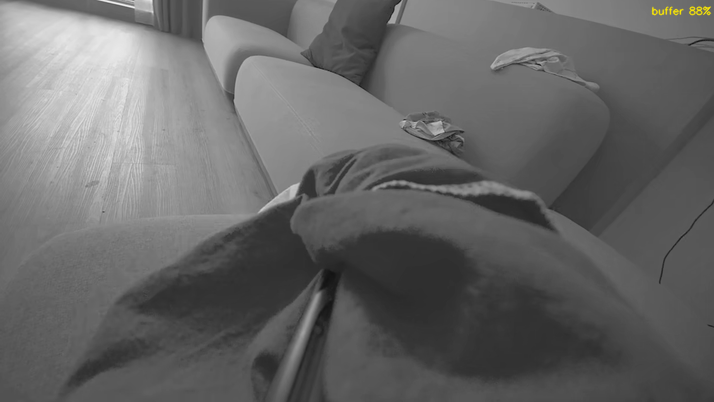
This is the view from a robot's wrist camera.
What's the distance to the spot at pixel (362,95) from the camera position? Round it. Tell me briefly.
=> Maybe 106 cm.
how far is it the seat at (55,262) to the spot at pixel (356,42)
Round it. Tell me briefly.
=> 129 cm
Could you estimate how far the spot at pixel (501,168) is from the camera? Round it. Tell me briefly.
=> Roughly 80 cm from the viewpoint.
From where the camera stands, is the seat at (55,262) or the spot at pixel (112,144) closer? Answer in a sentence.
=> It looks like the seat at (55,262) is nearer.
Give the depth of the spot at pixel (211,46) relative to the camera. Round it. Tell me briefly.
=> Somewhere near 171 cm.
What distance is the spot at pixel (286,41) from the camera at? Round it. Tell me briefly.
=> 162 cm or so.
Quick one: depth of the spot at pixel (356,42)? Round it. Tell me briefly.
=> Somewhere near 124 cm.
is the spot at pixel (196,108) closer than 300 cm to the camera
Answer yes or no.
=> Yes
